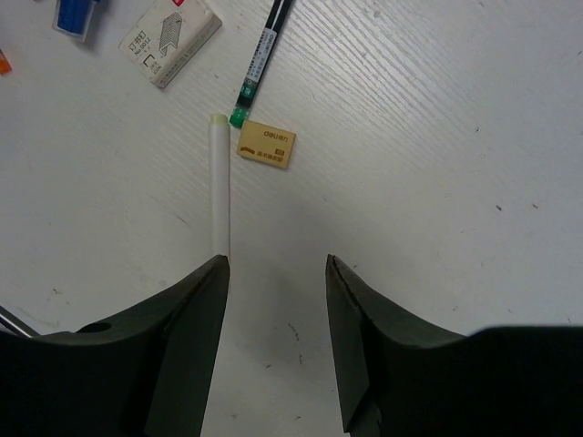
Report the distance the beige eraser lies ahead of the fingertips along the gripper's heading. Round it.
about 0.09 meters

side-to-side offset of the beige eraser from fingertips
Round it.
0.01 meters left

